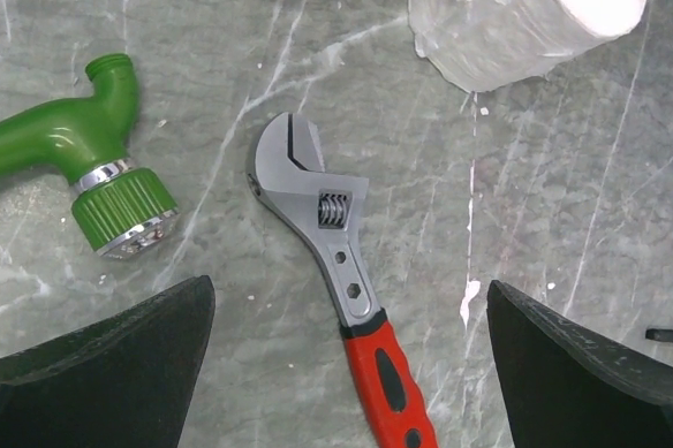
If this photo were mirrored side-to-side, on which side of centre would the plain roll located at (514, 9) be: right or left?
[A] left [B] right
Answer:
A
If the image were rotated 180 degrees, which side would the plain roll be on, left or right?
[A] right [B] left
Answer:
B
